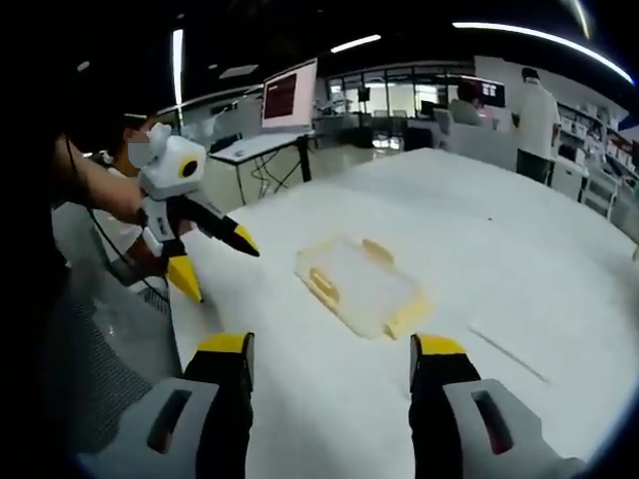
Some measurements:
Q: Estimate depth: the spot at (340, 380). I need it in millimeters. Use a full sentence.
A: In camera coordinates, the spot at (340, 380) has a depth of 181 mm.
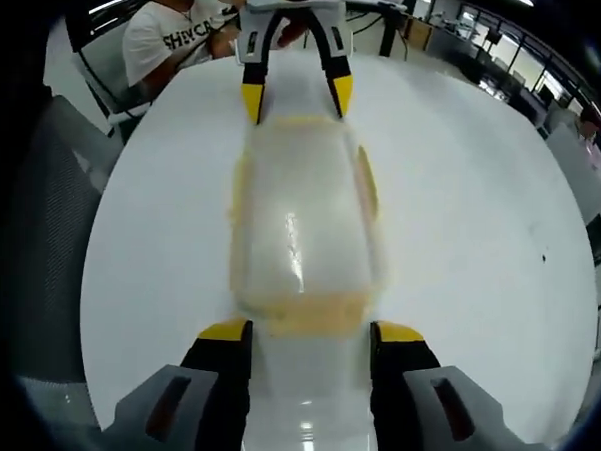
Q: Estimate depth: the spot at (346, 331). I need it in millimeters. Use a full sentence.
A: In camera coordinates, the spot at (346, 331) has a depth of 127 mm.
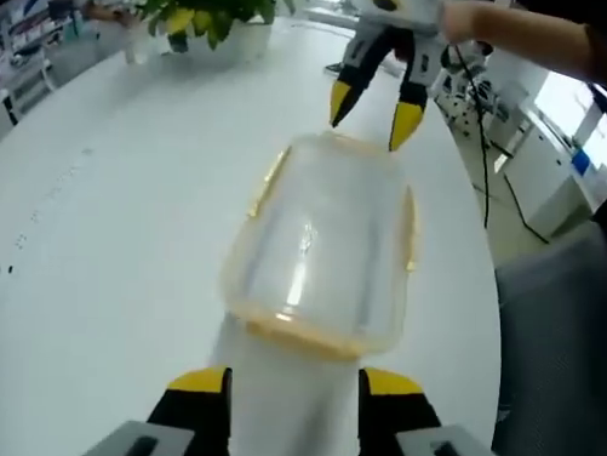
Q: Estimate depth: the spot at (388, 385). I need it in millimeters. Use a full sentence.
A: In camera coordinates, the spot at (388, 385) has a depth of 78 mm.
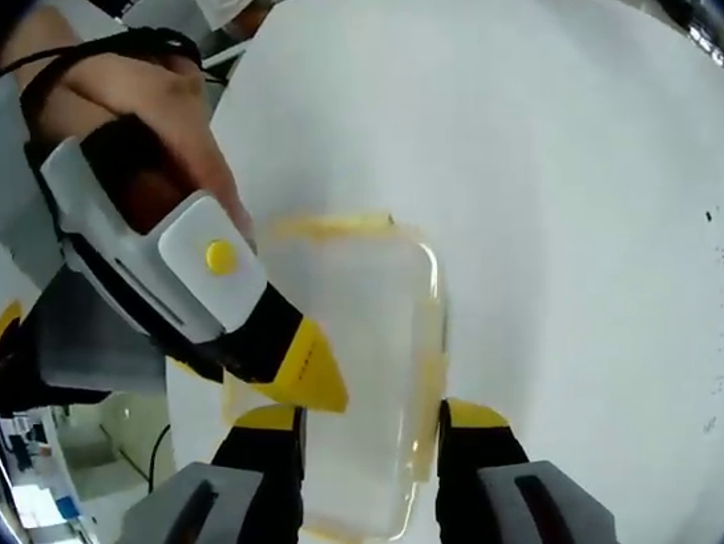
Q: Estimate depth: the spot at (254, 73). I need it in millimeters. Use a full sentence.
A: In camera coordinates, the spot at (254, 73) has a depth of 306 mm.
